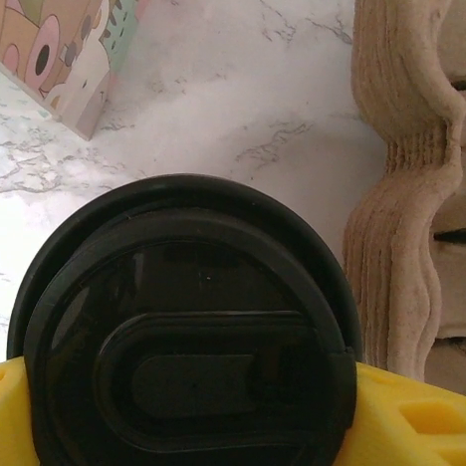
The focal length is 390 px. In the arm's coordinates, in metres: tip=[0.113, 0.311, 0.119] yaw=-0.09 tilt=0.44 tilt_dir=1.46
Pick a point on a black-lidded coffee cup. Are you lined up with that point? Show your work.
Black-lidded coffee cup: at (187, 317)
Spot straight below the gripper: (184, 379)
Offset right in the picture ≈ 0.000 m
Offset up in the picture ≈ 0.018 m
Picture right, in the arm's axes = (cos(yaw), sin(yaw)) = (cos(-0.09), sin(-0.09)) = (0.996, -0.090)
Picture up, in the arm's axes = (-sin(yaw), cos(yaw)) = (0.090, 0.996)
Move = offset right * picture right + offset up * picture up = 0.000 * (0.996, -0.090) + 0.018 * (0.090, 0.996) = (0.002, 0.018) m
New position = tip + move = (0.113, 0.311) + (0.002, 0.018) = (0.115, 0.329) m
Length of the move = sqrt(0.002^2 + 0.018^2) = 0.018 m
Lined up (within 0.02 m)? 0.018 < 0.02, so yes
